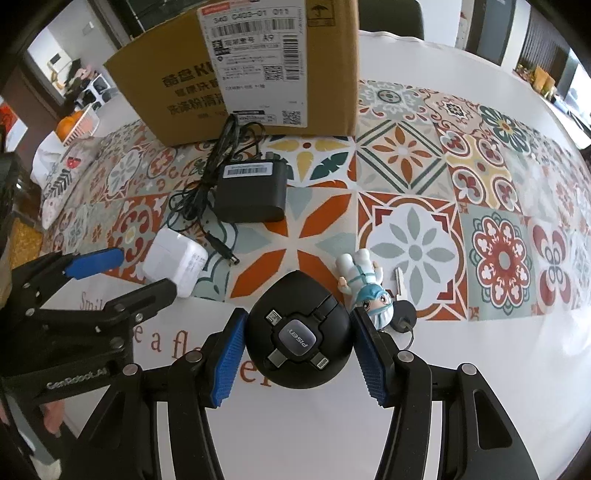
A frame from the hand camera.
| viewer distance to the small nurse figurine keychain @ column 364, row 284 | 13 cm |
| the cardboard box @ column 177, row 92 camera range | 15 cm |
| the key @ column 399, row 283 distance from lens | 15 cm |
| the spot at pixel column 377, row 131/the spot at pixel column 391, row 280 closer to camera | The spot at pixel column 391, row 280 |
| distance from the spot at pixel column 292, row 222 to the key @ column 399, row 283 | 9 cm |
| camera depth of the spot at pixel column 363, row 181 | 18 cm |
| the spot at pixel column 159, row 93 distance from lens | 15 cm |
